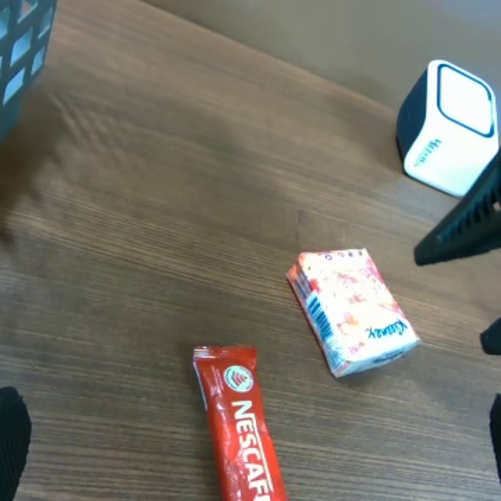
In image space, the end effector points at the red Nescafe stick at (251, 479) after moving down.
